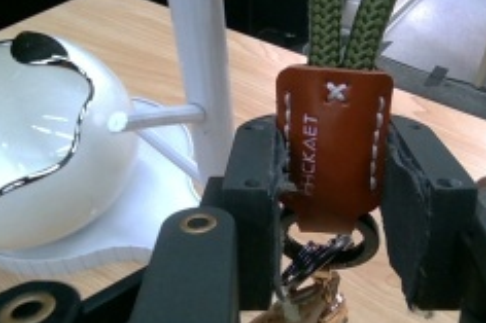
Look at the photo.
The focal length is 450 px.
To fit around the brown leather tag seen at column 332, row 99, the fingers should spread 2.0 centimeters.
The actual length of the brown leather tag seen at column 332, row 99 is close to 3.5 centimeters.
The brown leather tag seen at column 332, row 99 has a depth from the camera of 9.1 centimeters.
